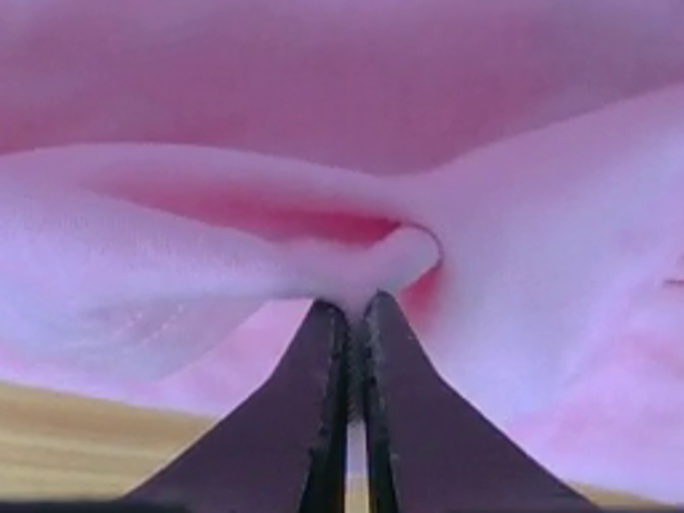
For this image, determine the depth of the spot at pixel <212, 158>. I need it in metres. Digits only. 0.204
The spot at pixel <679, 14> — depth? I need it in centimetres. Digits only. 22.9
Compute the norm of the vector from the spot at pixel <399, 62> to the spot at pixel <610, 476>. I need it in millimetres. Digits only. 129
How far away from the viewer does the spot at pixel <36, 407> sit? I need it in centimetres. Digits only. 27.1
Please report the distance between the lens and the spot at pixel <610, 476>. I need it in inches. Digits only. 11.1
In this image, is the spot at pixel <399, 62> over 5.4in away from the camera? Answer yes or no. yes
